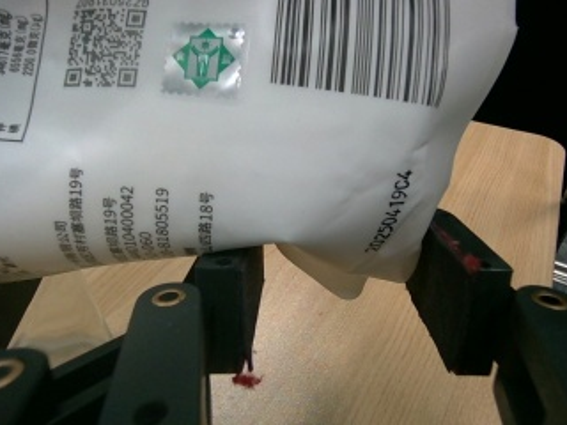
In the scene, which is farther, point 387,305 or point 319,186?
point 387,305

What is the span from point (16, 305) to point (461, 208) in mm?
239

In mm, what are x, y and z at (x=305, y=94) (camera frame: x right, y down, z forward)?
(4, -23, 75)

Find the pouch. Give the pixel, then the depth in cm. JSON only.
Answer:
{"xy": [215, 133], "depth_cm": 7.7}

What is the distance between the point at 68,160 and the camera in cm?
7.6

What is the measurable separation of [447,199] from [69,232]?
0.771ft

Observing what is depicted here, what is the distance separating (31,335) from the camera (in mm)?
180

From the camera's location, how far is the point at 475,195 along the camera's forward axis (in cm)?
25.7

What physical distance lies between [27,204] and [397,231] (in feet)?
0.237

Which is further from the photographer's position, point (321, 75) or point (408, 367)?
point (408, 367)

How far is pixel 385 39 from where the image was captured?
7.3 cm

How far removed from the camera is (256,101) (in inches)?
2.99

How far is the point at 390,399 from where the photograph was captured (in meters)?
0.151

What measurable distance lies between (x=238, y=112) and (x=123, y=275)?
0.163 metres

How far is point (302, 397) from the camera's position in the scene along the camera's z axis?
0.153m

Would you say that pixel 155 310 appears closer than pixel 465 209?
Yes

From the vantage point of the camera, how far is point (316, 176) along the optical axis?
0.078 m

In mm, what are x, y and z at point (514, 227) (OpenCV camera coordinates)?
(142, 9, 230)
